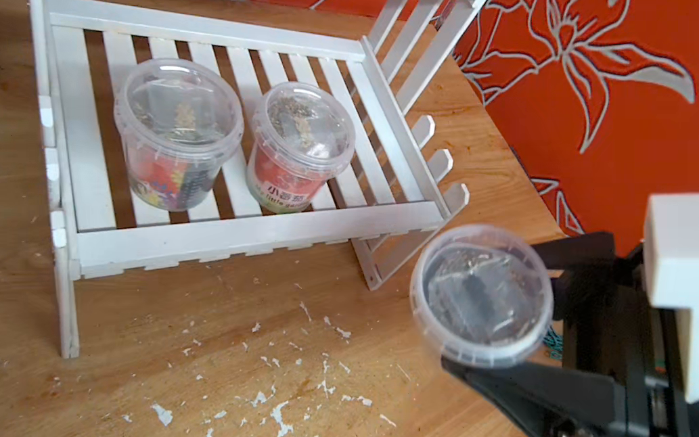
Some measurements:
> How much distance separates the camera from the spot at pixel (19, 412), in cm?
I'd say 32.0 cm.
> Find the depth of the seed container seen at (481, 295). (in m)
It's roughly 0.224 m from the lens.
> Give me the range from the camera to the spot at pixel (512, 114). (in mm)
Around 859 mm.
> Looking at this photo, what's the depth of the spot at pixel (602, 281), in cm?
24.0 cm.
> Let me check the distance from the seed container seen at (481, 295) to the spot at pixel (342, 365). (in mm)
Straight line: 251 mm.
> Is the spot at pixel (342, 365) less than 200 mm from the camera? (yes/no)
No.
